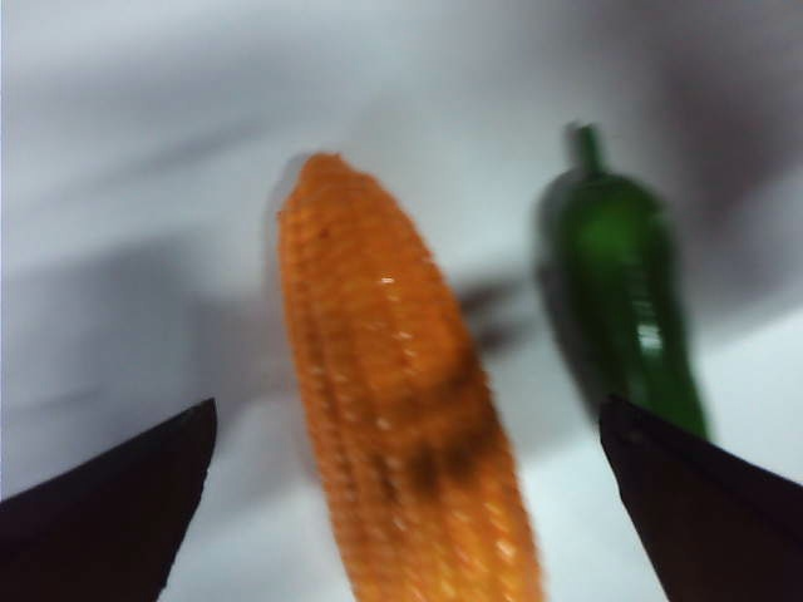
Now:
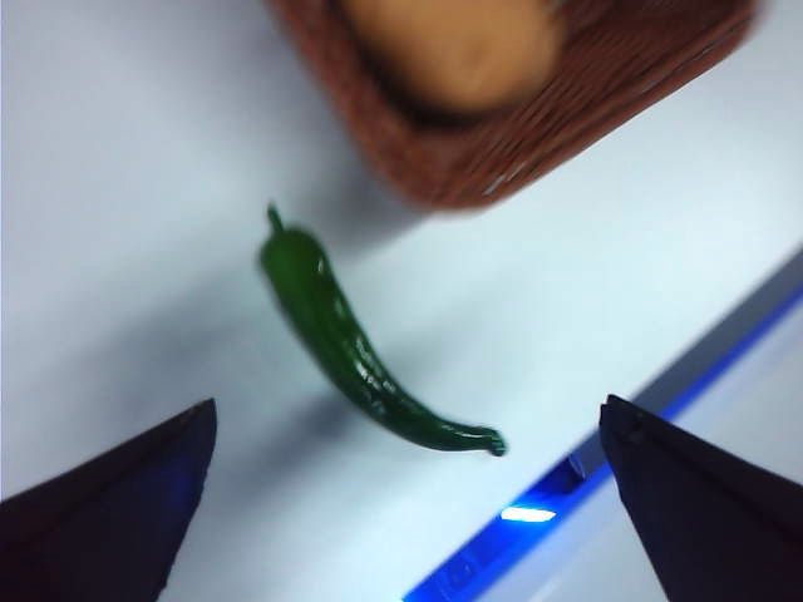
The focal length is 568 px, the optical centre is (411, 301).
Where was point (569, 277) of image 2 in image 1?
out of view
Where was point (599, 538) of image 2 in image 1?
on the gripper
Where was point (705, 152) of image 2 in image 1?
out of view
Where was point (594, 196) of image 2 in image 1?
out of view
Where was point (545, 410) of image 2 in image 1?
out of view
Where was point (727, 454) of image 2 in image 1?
on the gripper
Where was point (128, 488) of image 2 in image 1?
on the gripper
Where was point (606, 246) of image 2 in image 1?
out of view
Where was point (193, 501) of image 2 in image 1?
on the gripper
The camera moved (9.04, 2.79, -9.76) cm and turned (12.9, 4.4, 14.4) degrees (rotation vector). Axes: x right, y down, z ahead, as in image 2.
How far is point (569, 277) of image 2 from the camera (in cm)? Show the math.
Same point in image 1: out of view, so can't triangulate
Depth by eye ≈ 32.4 cm
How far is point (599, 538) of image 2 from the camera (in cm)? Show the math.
Same point in image 1: it moves with the camera, so can't triangulate
Depth by eye ≈ 5.8 cm
